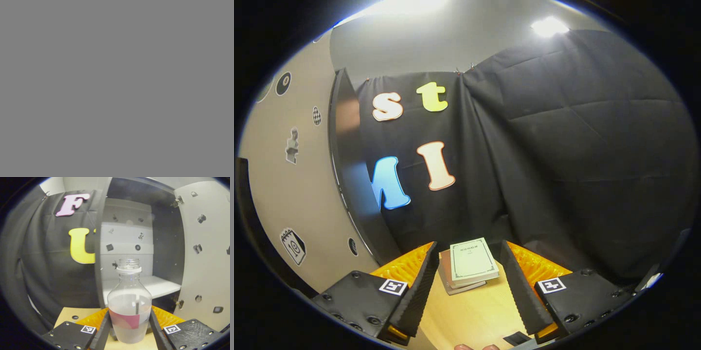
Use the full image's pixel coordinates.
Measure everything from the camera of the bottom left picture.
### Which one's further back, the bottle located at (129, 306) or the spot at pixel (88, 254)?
spot at pixel (88, 254)

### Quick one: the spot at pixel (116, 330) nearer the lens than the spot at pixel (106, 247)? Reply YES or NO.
YES.

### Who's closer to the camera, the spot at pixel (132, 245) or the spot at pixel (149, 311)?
spot at pixel (149, 311)

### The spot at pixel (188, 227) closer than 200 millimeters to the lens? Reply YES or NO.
NO.

